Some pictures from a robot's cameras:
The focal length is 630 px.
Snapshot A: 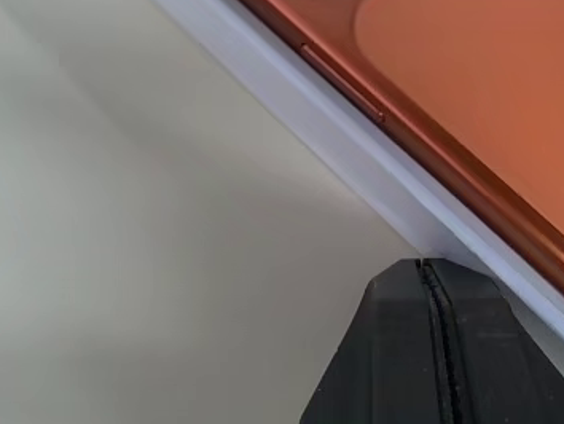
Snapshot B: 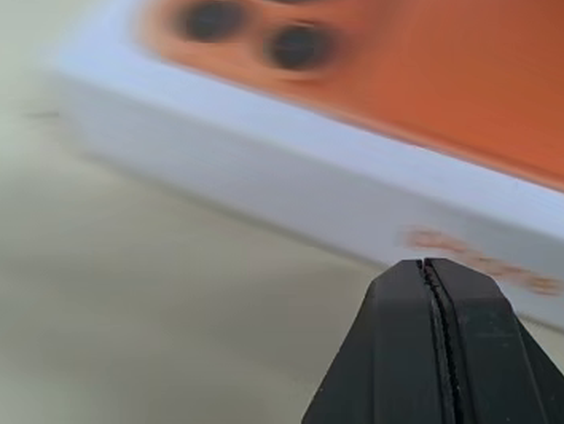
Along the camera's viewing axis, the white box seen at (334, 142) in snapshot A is 9.5 cm out.
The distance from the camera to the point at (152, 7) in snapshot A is 11.6 cm.
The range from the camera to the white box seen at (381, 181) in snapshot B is 11.1 cm.
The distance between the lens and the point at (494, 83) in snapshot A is 8.8 cm.
